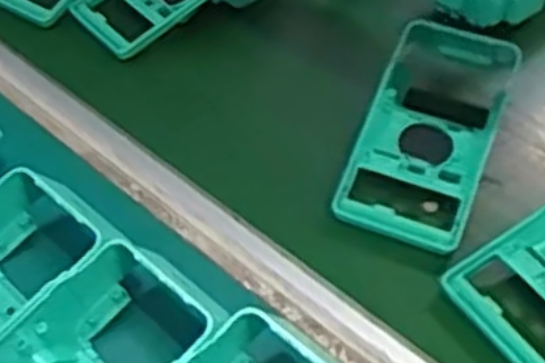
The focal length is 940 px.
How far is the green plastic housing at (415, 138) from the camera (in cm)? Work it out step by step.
Opposite edges: (460, 28), (389, 238)
Real size ≈ 15.0 cm
Apparent size = √((460 − 389)² + (238 − 28)²) = 222 px
Distance from the camera = focal length × real size ÷ apparent size = 940 × 15.0 ÷ 222 = 63.5 cm
